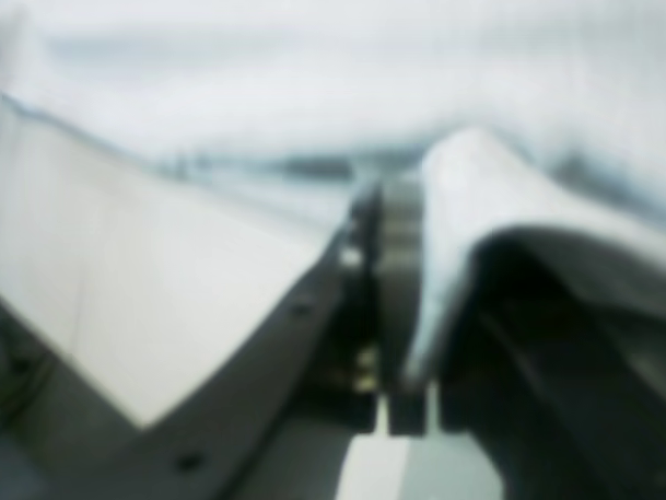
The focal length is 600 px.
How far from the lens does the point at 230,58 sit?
0.882ft

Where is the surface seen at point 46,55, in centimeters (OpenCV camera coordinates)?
(-18.8, -13.0, 43.6)

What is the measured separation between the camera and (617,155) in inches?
5.39

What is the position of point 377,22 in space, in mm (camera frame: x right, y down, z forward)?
(16, -77, 204)

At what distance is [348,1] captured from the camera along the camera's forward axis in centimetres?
21.6

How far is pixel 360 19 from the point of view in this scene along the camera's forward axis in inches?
8.28

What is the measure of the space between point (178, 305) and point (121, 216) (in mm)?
76

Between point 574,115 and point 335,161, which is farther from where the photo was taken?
point 335,161

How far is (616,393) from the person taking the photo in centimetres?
6.6

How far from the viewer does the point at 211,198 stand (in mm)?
269

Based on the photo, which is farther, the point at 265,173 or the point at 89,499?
the point at 265,173

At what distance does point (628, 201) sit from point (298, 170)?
0.413 feet

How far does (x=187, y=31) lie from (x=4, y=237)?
24.4cm

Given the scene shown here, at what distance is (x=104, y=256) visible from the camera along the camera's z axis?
0.341m

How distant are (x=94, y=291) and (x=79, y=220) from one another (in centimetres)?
4.9

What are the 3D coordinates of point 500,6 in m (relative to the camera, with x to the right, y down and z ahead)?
(0.048, -0.070, 0.167)

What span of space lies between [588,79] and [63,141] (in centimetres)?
34.1

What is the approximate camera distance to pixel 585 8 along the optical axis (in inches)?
5.79

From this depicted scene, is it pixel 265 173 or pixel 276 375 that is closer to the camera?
pixel 276 375

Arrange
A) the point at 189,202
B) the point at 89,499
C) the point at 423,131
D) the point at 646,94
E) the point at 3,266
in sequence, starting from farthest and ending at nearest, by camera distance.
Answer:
the point at 3,266
the point at 189,202
the point at 423,131
the point at 646,94
the point at 89,499

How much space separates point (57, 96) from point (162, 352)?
0.708 feet

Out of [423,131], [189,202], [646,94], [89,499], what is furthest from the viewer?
[189,202]

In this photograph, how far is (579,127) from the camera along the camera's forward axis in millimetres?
145
